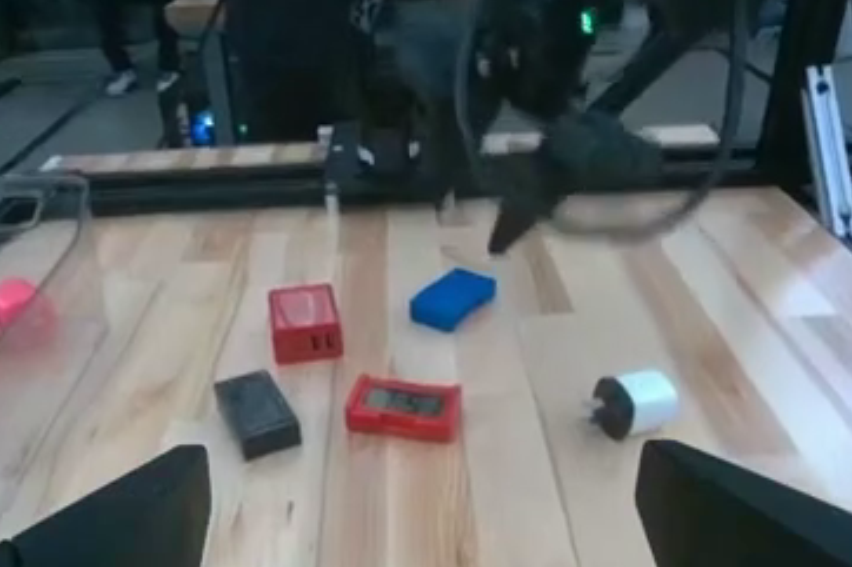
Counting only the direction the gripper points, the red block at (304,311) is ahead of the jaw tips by 39.9 centimeters.
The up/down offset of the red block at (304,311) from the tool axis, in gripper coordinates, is 10.1 centimeters down.
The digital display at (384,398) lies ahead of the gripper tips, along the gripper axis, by 31.8 centimeters.
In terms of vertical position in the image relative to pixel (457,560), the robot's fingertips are further up.
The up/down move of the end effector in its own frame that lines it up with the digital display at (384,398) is 13.0 centimeters down.
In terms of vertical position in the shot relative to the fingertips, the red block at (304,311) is further up.
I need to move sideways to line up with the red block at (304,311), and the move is 5.3 centimeters left.
